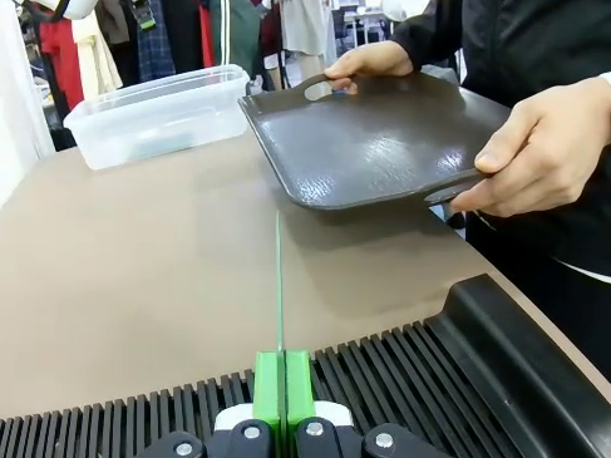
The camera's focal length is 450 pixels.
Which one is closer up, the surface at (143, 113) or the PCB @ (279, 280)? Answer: PCB @ (279, 280)
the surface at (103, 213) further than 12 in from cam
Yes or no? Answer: Yes
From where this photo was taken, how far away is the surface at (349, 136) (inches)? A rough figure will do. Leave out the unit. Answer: 19
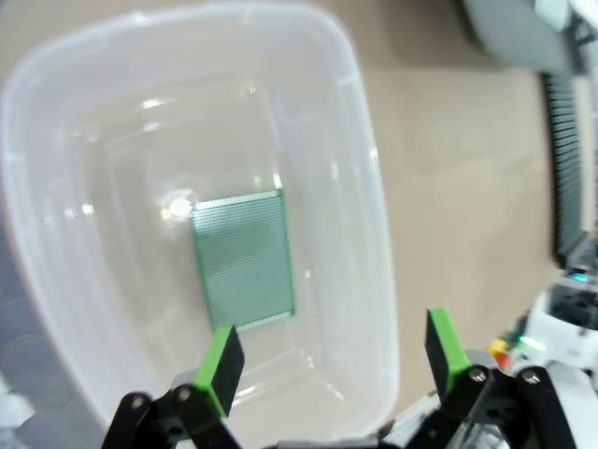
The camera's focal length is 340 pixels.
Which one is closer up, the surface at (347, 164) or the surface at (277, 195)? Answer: surface at (347, 164)
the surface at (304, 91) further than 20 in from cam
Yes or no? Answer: No
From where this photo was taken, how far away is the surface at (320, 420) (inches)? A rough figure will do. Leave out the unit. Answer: 14
